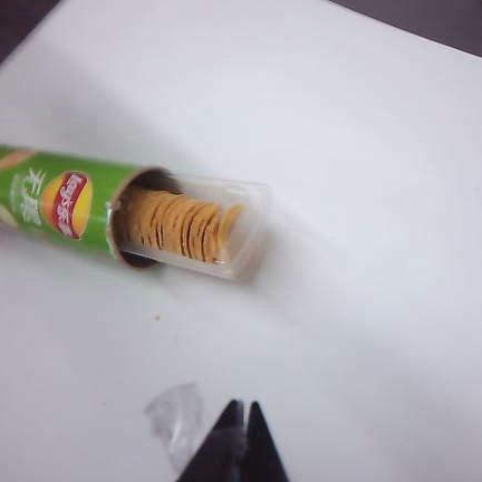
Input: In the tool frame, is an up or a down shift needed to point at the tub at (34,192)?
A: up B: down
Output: B
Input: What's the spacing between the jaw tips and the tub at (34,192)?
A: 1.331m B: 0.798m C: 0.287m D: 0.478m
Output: C
